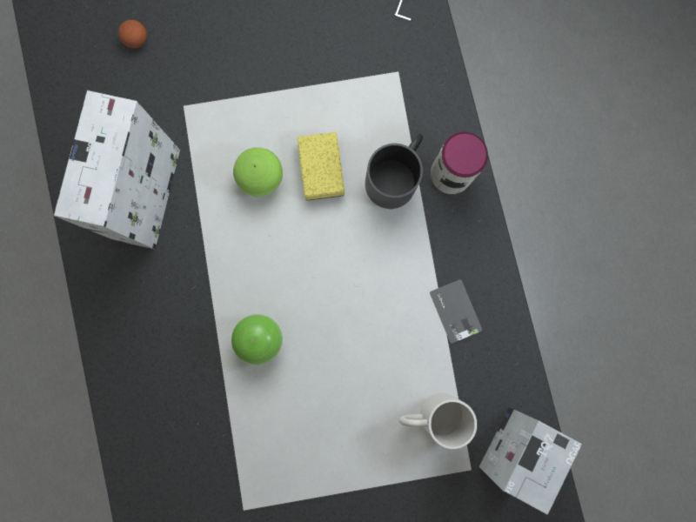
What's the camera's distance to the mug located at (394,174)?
104.7 centimeters

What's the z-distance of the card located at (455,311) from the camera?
102.9 centimeters

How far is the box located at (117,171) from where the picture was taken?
81.9 centimeters

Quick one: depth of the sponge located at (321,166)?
101.7 centimeters

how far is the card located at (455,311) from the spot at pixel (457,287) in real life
3.7 centimeters

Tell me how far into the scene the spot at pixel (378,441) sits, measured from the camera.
100.8 centimeters

